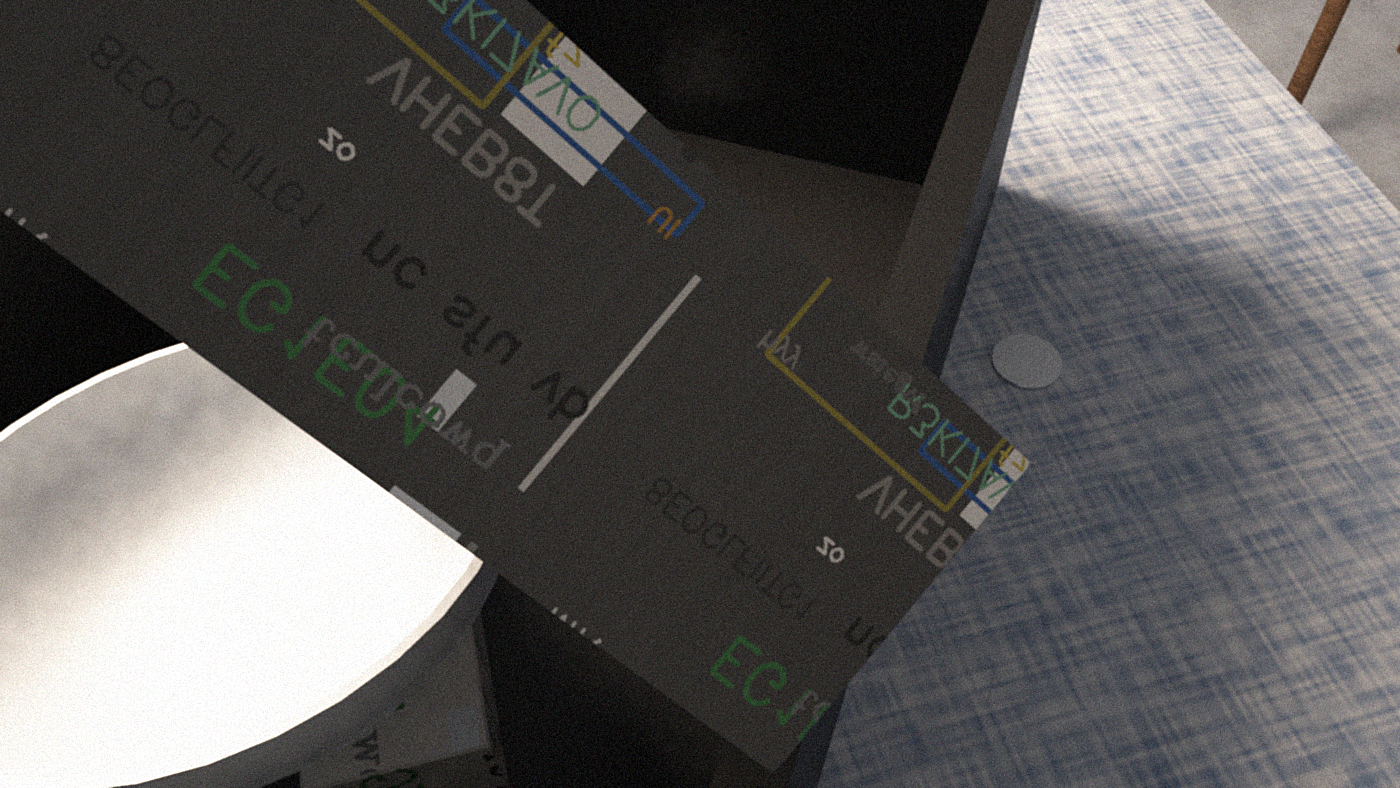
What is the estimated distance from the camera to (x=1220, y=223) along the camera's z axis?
0.482 metres

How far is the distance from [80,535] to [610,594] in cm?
24.1

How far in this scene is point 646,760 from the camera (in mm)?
347

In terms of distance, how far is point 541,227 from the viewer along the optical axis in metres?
0.150

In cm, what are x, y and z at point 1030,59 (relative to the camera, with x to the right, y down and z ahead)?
(15.1, -15.3, 54.9)

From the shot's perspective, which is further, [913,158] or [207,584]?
[913,158]

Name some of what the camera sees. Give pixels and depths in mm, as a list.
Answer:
- bowl (203, 588): 334 mm

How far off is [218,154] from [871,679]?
275mm

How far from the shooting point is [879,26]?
0.444 metres

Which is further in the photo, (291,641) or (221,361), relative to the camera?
(291,641)

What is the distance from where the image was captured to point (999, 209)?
1.604 ft

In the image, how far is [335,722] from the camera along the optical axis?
25.0 cm

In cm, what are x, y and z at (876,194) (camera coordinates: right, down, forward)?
(7.2, -8.2, 49.1)

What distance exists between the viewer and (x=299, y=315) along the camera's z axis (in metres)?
0.145

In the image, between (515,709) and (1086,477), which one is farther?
(1086,477)

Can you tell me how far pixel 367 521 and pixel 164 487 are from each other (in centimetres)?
6.2

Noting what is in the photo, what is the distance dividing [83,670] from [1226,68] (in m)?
0.510

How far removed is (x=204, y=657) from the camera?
315 mm
